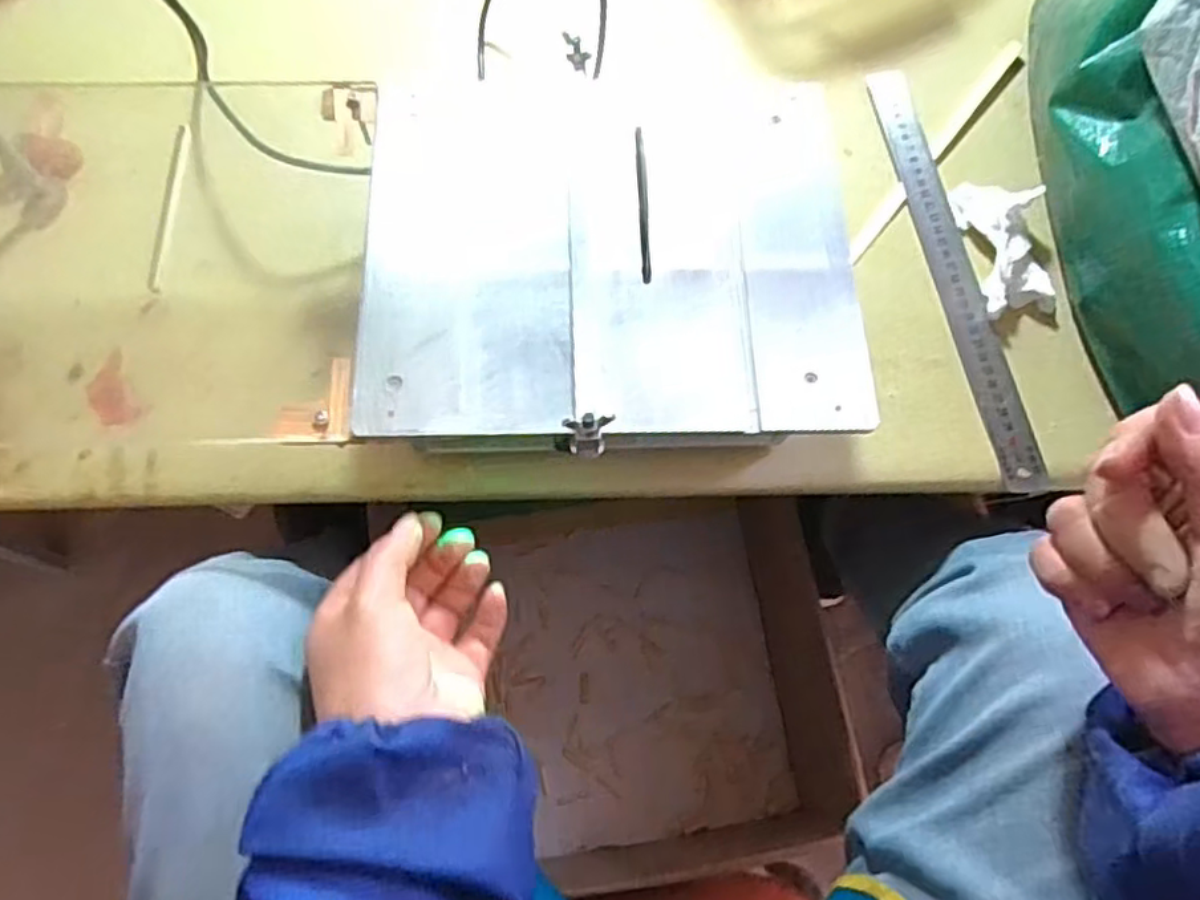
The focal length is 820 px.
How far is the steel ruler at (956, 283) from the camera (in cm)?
56.3
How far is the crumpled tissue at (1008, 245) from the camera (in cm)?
55.2
